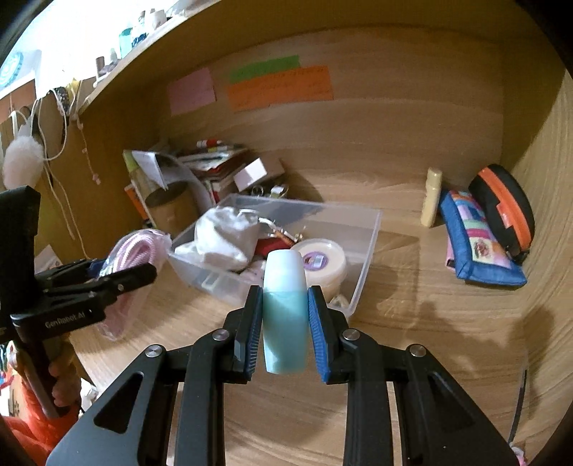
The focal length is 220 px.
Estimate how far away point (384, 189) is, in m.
0.375
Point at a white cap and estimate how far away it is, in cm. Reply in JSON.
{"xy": [284, 270], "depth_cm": 12.2}
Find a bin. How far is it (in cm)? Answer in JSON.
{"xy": [369, 251], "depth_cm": 21.5}
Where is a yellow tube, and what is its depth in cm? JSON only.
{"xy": [432, 197], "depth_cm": 29.2}
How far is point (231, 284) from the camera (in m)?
0.235
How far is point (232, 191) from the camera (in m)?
0.418
